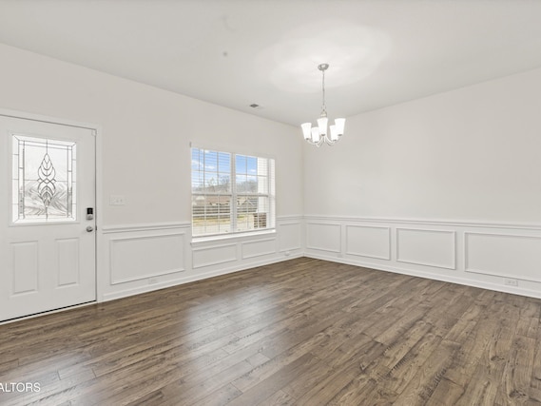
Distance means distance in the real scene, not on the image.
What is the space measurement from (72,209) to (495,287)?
544 centimetres

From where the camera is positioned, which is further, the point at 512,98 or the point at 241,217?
the point at 241,217

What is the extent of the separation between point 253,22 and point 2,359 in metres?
3.42

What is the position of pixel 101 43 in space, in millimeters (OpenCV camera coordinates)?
(-1695, -1595, 2766)

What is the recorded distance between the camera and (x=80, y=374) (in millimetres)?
1954

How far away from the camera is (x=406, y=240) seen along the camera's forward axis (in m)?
4.75

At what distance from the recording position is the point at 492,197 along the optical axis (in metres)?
3.96

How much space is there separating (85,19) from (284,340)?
10.8ft

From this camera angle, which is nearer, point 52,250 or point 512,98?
point 52,250

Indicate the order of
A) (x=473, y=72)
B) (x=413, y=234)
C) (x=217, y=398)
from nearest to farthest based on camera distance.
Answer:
(x=217, y=398)
(x=473, y=72)
(x=413, y=234)

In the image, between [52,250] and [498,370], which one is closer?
[498,370]

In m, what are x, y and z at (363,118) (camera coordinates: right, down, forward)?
(1.67, -1.53, 5.22)

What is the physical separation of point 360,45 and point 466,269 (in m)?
3.41

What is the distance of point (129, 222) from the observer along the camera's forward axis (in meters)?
3.63

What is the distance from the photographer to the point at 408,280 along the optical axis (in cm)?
436

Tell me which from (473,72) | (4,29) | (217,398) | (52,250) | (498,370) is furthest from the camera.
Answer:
(473,72)

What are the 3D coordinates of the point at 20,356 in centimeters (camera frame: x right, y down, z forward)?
(-199, 122, 217)

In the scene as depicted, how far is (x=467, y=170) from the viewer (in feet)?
13.6

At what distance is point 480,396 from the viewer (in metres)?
1.83

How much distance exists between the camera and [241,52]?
3.00 meters

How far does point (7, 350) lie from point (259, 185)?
4.04 meters

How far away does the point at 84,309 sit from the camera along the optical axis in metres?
3.14

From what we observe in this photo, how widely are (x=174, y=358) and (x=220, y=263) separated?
2.49 metres
